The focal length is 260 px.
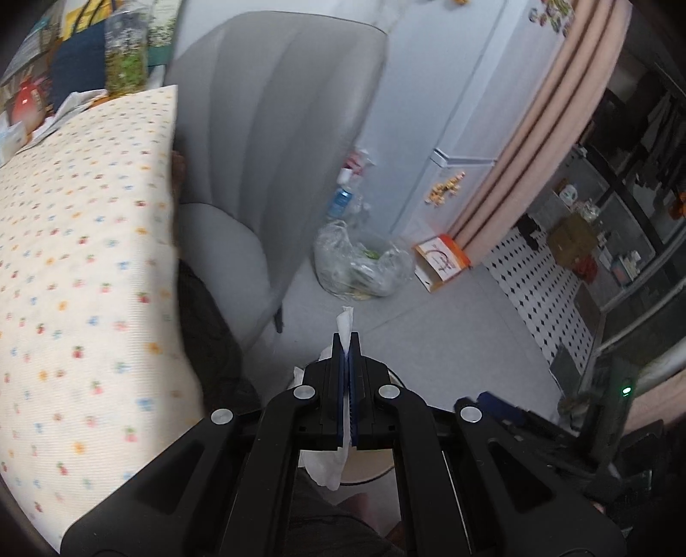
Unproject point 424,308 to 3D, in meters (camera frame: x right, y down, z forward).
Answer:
(0.353, 0.146, 1.101)

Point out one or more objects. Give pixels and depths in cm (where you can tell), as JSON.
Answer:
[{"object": "round bin", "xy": [388, 465]}, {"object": "flower-print cloth", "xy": [86, 266]}, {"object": "white tissue", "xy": [345, 319], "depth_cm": 12.0}]

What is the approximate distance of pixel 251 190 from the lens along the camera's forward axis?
1.609ft

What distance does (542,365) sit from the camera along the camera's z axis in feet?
3.657

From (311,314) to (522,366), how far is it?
1.096m

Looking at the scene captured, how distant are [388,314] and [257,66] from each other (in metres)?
0.937

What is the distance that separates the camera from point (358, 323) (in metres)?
0.977

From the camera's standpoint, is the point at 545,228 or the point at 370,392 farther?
the point at 545,228

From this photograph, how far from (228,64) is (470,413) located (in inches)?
23.56

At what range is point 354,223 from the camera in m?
1.043

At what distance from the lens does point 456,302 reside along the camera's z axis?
3.856 ft

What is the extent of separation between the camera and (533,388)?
1019 mm

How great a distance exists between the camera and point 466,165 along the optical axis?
0.818 metres

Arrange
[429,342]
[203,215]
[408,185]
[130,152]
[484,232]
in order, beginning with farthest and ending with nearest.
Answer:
[484,232], [429,342], [408,185], [203,215], [130,152]

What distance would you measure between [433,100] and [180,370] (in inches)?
34.88

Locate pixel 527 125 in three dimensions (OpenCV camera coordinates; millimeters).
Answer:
(756, -611, 750)

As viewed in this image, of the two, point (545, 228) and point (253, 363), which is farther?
point (545, 228)

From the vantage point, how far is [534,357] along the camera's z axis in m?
1.127
